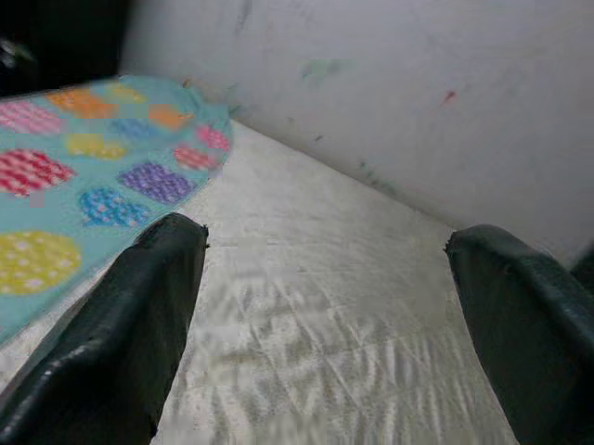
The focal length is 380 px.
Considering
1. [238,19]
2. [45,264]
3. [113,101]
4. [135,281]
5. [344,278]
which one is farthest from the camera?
[238,19]

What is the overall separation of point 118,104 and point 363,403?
97.1 centimetres

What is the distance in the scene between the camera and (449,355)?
746 mm

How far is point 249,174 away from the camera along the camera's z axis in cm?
104.5

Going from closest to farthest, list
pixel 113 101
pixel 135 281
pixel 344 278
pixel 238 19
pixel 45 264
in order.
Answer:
pixel 135 281
pixel 45 264
pixel 344 278
pixel 113 101
pixel 238 19

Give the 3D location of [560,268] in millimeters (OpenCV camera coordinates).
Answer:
(50, 9, 70)

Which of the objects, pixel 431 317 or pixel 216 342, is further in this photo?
pixel 431 317

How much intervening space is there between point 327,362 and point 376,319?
0.181m

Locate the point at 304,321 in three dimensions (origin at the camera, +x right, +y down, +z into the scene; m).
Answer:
(0.014, 0.179, 0.660)

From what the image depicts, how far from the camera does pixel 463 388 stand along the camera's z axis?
2.234 ft

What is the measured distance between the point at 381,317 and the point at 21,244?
633 mm

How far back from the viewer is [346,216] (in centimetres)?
108.1

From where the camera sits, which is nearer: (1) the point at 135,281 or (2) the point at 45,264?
(1) the point at 135,281

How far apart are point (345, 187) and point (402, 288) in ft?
1.565

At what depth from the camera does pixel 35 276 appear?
0.517 m

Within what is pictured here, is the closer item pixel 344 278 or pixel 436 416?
pixel 436 416

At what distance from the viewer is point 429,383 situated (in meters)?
0.657

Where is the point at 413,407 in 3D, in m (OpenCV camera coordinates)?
(0.186, 0.300, 0.597)

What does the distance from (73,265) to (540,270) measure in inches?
24.40

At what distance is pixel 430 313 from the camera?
0.841 metres

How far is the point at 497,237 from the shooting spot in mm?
85

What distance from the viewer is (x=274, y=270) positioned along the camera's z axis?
74.3 centimetres

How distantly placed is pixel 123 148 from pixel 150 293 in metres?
0.917
